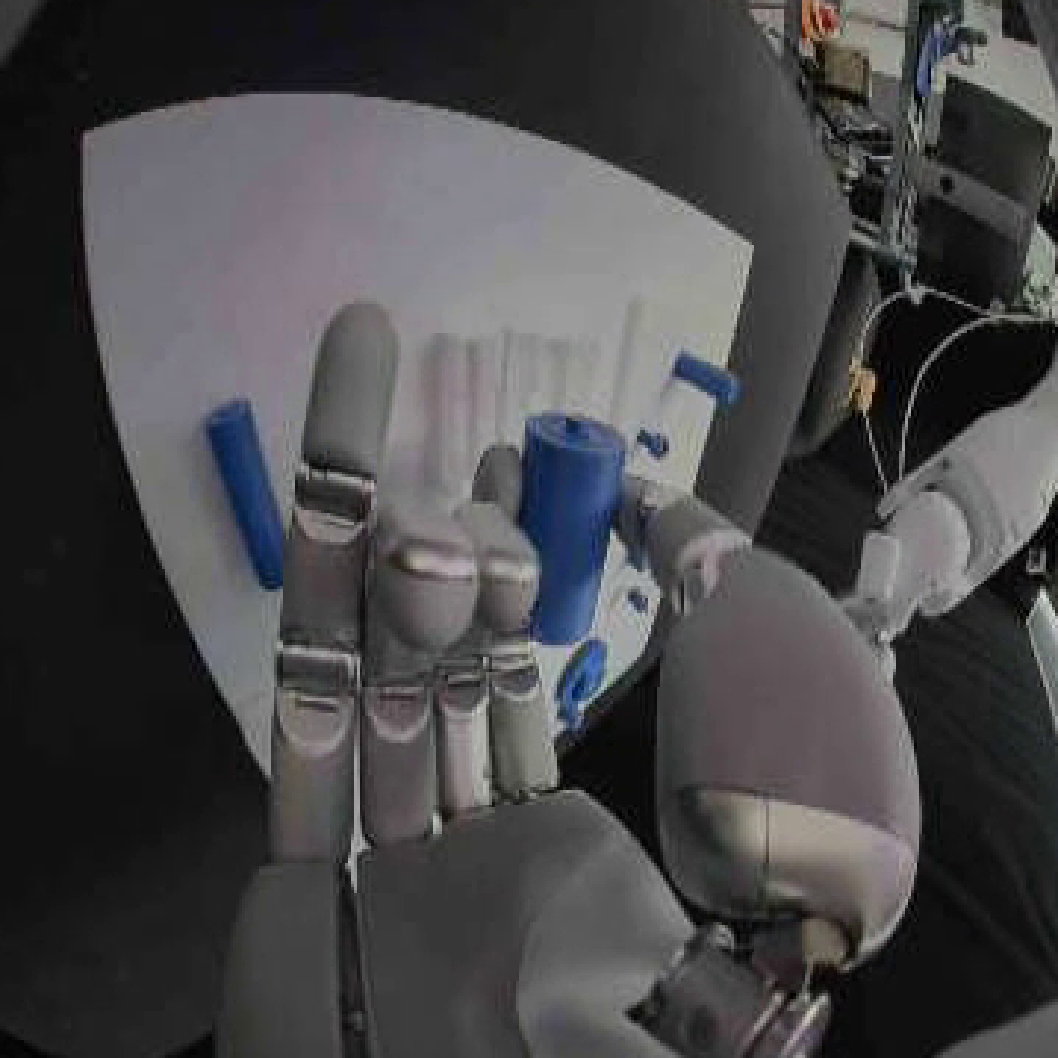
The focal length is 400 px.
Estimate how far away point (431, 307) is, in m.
0.12
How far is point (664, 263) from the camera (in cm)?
19.4
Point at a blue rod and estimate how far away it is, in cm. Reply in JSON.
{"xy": [249, 490], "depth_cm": 9.4}
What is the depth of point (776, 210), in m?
0.26
